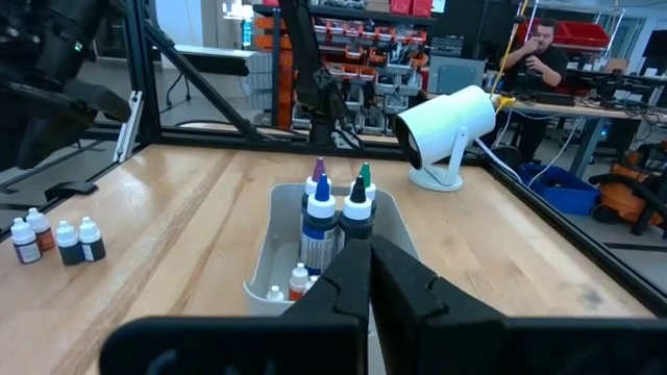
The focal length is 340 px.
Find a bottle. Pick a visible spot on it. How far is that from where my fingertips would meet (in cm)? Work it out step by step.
Where the fingertips would meet: at (368, 246), depth ≈ 10.9 cm
Bottle: at (24, 239), depth ≈ 34.1 cm
Forward = object depth − fingertip depth = 34.1 − 10.9 = 23.2 cm
Right of the fingertips ≈ -32.6 cm
Down from the fingertips ≈ 3.2 cm
Straight-line distance = √(forward² + right² + down²) = √(23.2² + (-32.6)² + 3.2²) = 40.1 cm
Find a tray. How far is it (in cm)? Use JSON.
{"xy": [278, 254], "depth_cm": 39.9}
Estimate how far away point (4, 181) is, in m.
2.178
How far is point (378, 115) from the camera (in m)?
2.344
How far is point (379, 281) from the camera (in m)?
0.086
